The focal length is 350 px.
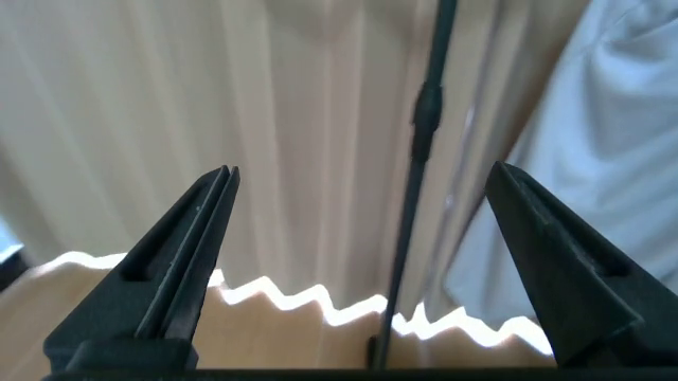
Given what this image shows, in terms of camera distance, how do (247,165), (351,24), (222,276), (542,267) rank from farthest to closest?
1. (222,276)
2. (247,165)
3. (351,24)
4. (542,267)

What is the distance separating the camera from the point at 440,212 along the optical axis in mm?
741

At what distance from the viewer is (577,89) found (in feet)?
1.323

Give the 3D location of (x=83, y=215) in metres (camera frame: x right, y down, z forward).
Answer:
(-0.743, 0.074, 1.008)

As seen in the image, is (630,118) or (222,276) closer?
(630,118)

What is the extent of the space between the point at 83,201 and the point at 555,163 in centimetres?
112.9

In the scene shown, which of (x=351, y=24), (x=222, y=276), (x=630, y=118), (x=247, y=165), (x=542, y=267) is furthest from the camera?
(x=222, y=276)

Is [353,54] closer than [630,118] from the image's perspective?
No

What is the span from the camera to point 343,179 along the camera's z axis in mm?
742

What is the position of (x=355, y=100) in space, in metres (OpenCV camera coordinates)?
(0.036, -0.165, 0.630)

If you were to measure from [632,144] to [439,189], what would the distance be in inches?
13.92

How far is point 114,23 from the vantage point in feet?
2.074

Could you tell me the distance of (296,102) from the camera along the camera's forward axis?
666mm

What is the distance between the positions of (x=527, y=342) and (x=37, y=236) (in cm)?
155.2

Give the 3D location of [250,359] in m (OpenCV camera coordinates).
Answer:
(-0.237, 0.472, 0.957)

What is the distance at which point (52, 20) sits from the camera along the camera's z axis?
2.144ft

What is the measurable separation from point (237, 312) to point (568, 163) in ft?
3.155

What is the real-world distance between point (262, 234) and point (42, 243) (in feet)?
2.694

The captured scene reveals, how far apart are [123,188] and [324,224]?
541 millimetres

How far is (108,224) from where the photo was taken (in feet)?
3.337

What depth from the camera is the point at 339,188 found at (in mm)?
757

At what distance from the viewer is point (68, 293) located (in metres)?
1.150
